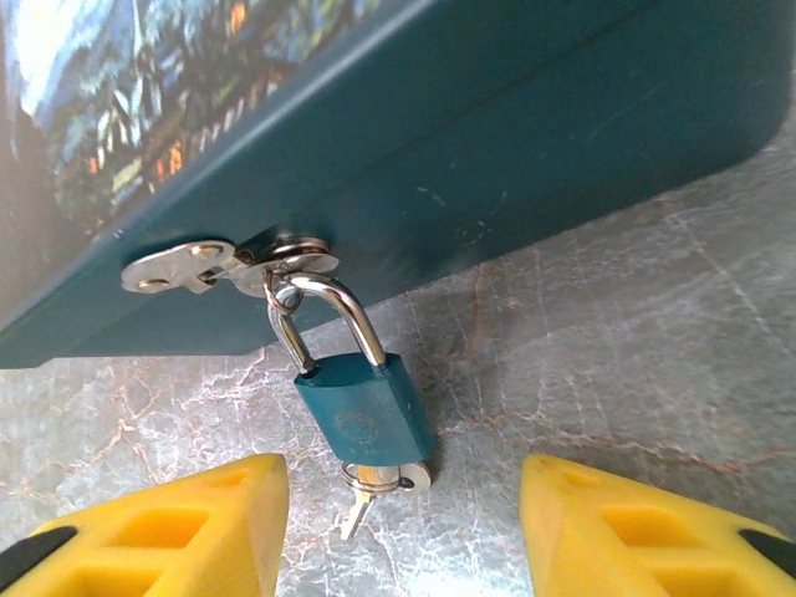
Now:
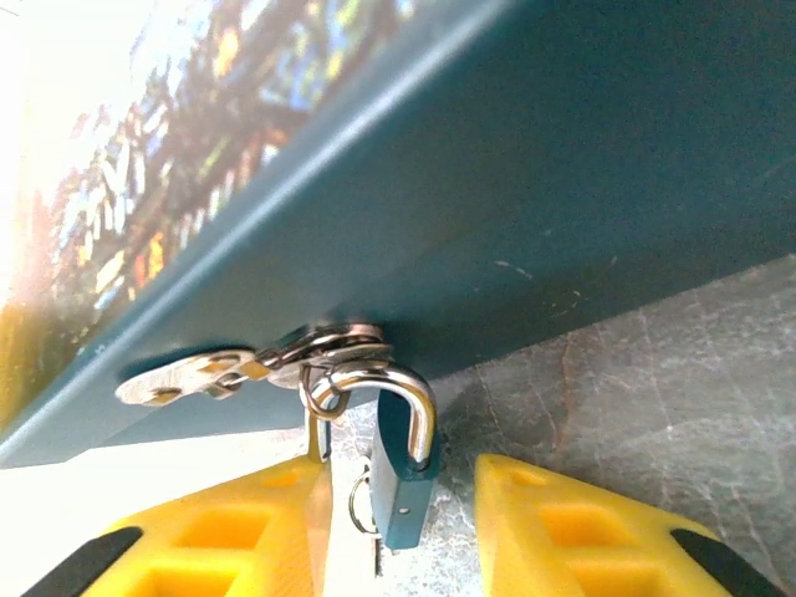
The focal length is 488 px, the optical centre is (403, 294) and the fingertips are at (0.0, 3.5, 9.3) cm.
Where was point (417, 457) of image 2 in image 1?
[374, 361]
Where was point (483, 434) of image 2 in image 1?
[410, 349]
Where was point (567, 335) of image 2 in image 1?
[479, 266]
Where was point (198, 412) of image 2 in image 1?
[167, 322]
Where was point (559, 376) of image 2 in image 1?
[471, 299]
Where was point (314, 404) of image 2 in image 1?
[276, 301]
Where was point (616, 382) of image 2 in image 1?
[513, 302]
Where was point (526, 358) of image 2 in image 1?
[447, 286]
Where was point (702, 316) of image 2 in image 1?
[576, 250]
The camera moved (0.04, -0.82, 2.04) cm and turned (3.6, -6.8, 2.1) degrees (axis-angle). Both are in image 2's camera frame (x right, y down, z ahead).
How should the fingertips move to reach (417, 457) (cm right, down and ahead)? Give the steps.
Match in image 1: (374, 361)
Lens distortion: small
Corrected for the turn = (374, 361) rotated by (-3.6, 6.8, -2.1) degrees = (435, 393)
Parallax in y = 393 - 457 = -64 px
Pixels from centre = 393 - 294 = 99 px
Depth = (focal length * move down - pixels from centre * move ahead) / parallax = (488 * (-0.82) - 99 * 2.04) / (-64) = (-400.16 - 201.96) / (-64) = -602.12 / (-64) = 9.4 cm
Right of the camera = (x - centre x) * depth / focal length = (417 - 403) * 9.4 / 488 = 0.3 cm
Down from the camera = (y - centre y) * depth / focal length = (457 - 294) * 9.4 / 488 = 3.1 cm
From the fingertips = (right, down, depth) - fingertips = (0.3, 3.1, 9.4) - (0.0, 3.5, 9.3) = (0.3, -0.4, 0.1) cm
If I closed now, would that point be between the fingertips? yes
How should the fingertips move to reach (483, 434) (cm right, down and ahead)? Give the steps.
Match in image 1: (410, 349)
Lens distortion: small
Corrected for the turn = (410, 349) rotated by (-3.6, 6.8, -2.1) degrees = (471, 380)
Parallax in y = 380 - 434 = -54 px
Pixels from centre = 380 - 294 = 86 px
Depth = (focal length * move down - pixels from centre * move ahead) / parallax = (488 * (-0.82) - 86 * 2.04) / (-54) = (-400.16 - 175.44) / (-54) = -575.6 / (-54) = 10.7 cm
Right of the camera = (x - centre x) * depth / focal length = (483 - 403) * 10.7 / 488 = 1.8 cm
Down from the camera = (y - centre y) * depth / focal length = (434 - 294) * 10.7 / 488 = 3.1 cm
From the fingertips = (right, down, depth) - fingertips = (1.8, 3.1, 10.7) - (0.0, 3.5, 9.3) = (1.8, -0.4, 1.4) cm
If I closed now, would that point be between the fingertips? maybe
